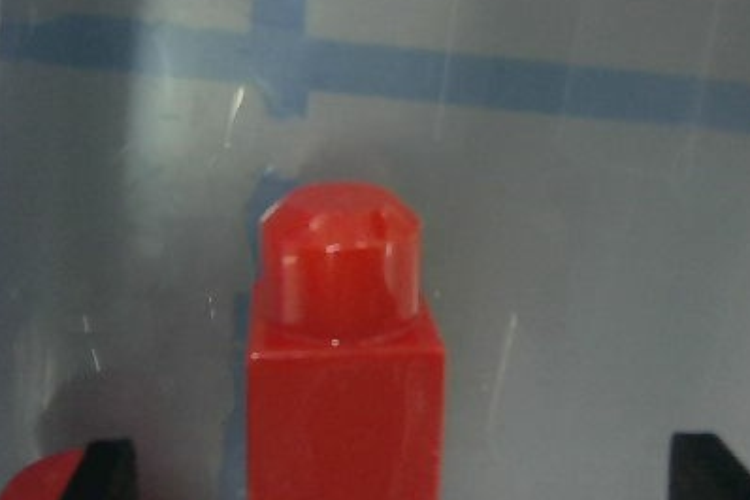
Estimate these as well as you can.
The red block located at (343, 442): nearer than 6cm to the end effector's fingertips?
yes
